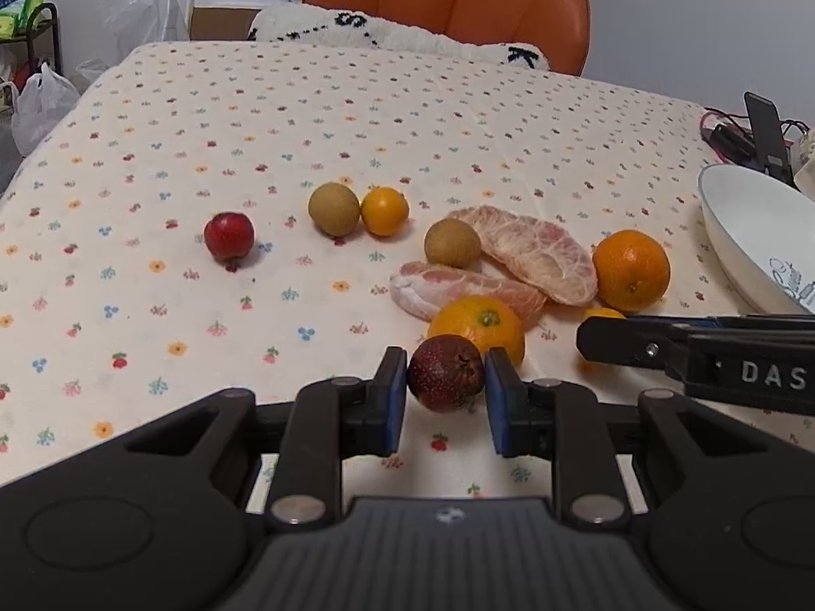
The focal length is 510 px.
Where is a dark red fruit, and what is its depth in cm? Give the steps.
Location: (444, 369)
Edges: (417, 399), (474, 345)
Apparent span = √((474 − 417)² + (399 − 345)²) = 79 px
Physical span ≈ 2.3 cm
Depth = focal length × physical span ÷ apparent span = 510 × 2.3 ÷ 79 = 14.8 cm
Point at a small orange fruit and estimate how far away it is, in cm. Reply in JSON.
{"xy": [631, 261], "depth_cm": 24.1}
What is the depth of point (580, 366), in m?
0.225
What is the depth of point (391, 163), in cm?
32.5
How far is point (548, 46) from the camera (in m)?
0.755
